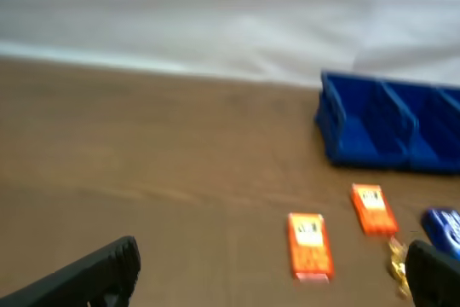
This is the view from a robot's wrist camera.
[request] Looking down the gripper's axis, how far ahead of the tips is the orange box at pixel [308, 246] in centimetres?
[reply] 13 centimetres
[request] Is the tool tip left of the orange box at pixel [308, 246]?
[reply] yes
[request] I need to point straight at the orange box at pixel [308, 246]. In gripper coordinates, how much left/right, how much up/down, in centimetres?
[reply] right: 3 centimetres and down: 13 centimetres
